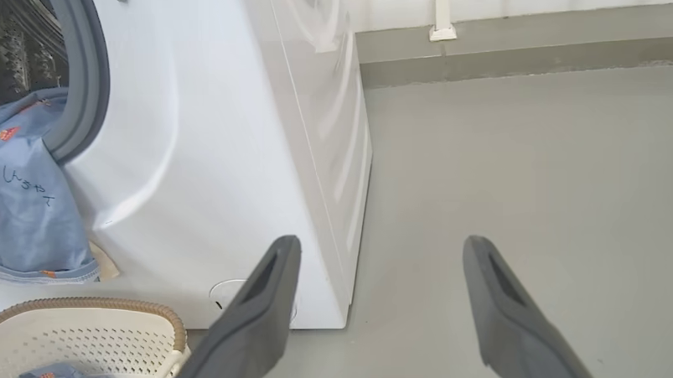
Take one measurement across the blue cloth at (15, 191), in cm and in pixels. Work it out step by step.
Physical size ≈ 18.0 cm
Endpoints: (0, 106), (31, 282)
Size in the image = √((31 - 0)² + (282 - 106)²) = 179 px
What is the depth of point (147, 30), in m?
0.304
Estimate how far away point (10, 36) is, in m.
0.596
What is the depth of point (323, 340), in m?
0.528
